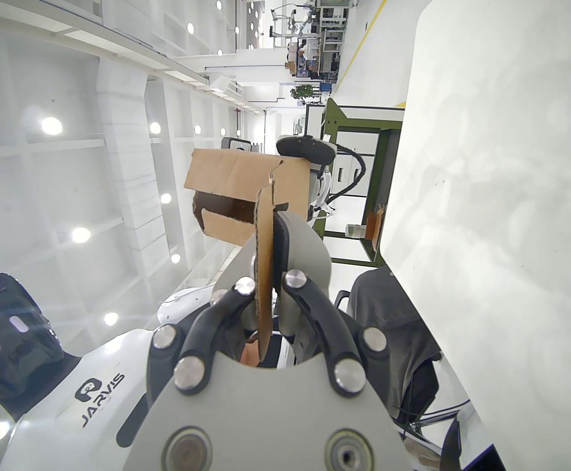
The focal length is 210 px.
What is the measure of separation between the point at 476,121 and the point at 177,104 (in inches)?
235.56

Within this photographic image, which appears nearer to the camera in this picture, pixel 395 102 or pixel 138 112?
pixel 395 102

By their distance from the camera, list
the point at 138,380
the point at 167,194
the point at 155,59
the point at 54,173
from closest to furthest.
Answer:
1. the point at 138,380
2. the point at 54,173
3. the point at 155,59
4. the point at 167,194

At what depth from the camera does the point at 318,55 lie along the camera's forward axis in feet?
14.23

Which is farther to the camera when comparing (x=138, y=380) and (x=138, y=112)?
(x=138, y=112)

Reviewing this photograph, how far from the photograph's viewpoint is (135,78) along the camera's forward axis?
3884 millimetres

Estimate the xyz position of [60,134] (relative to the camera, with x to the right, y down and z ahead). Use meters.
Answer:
(-3.465, -1.476, 3.117)

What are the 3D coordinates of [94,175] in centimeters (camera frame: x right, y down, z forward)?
(-334.5, -92.2, 370.4)

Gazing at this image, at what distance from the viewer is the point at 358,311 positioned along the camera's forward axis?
65.9cm

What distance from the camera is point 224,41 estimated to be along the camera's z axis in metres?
5.60

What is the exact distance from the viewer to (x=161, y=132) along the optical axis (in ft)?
15.47

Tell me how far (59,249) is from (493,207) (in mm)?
4905

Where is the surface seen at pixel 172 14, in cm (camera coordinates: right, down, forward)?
(-215.5, -432.0, 396.9)

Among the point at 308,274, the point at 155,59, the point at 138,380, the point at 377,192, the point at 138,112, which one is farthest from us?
the point at 138,112

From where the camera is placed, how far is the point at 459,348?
28.9cm

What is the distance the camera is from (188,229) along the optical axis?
18.639ft

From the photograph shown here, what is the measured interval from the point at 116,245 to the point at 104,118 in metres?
2.41

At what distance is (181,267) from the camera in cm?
559.3

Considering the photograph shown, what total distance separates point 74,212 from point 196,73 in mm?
3854

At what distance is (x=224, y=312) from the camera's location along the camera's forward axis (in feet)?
0.24

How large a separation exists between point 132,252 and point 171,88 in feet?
12.31

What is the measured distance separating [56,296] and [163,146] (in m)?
3.51

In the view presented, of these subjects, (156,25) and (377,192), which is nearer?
(377,192)
